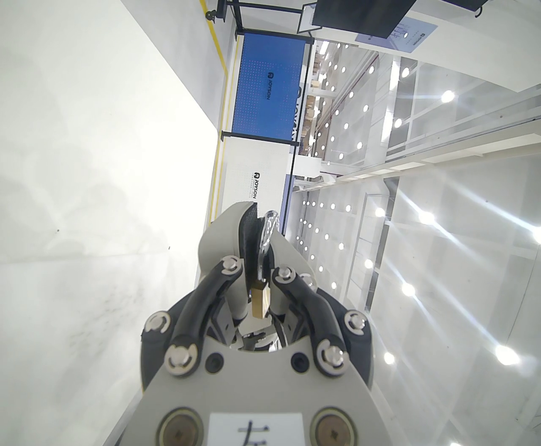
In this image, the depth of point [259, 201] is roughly 129.0 in.
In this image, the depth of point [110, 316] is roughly 10.4 in.
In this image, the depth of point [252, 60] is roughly 113.0 in.
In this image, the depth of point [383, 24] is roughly 72.0 in.
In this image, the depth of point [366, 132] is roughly 241.2 in.
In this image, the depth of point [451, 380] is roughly 181.1 in.
